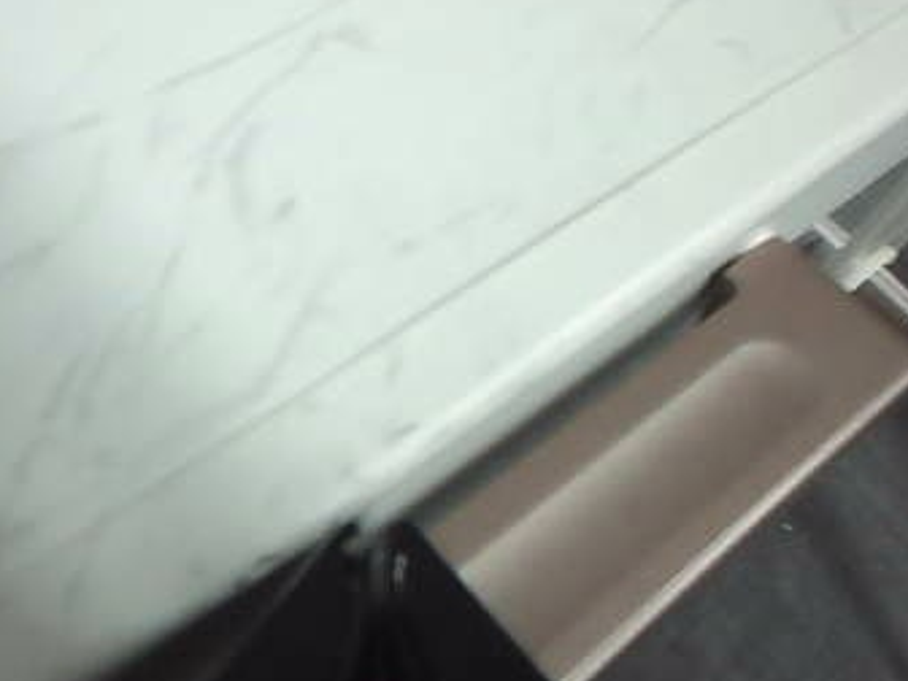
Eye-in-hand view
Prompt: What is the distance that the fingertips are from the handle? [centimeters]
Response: 3.9 cm

